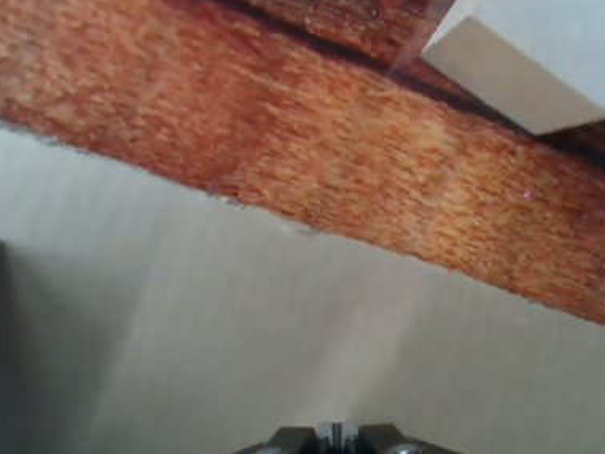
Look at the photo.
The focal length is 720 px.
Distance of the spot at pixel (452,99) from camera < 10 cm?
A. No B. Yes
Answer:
A
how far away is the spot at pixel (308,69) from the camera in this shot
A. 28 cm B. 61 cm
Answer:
A
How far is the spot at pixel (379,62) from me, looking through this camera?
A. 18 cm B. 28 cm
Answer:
B
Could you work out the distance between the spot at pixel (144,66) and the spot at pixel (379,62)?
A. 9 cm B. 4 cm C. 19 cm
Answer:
A
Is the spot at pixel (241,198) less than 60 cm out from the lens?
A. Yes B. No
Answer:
A
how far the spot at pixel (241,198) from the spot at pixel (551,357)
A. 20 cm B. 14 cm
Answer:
B
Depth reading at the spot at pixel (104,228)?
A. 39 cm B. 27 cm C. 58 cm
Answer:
B
